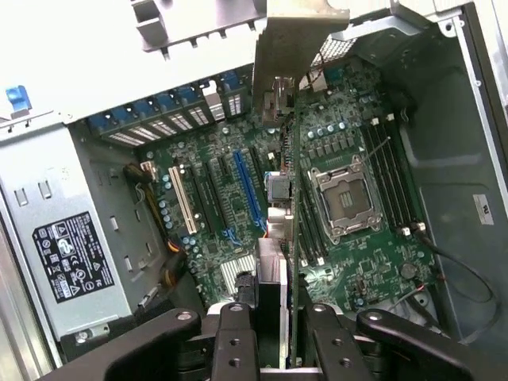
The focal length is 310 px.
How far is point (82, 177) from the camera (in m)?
0.250
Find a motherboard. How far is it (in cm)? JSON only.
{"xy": [360, 257], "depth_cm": 40.3}
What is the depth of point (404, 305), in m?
0.423
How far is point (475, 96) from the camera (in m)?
0.251
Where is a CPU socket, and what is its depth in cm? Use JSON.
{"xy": [341, 188], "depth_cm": 39.7}
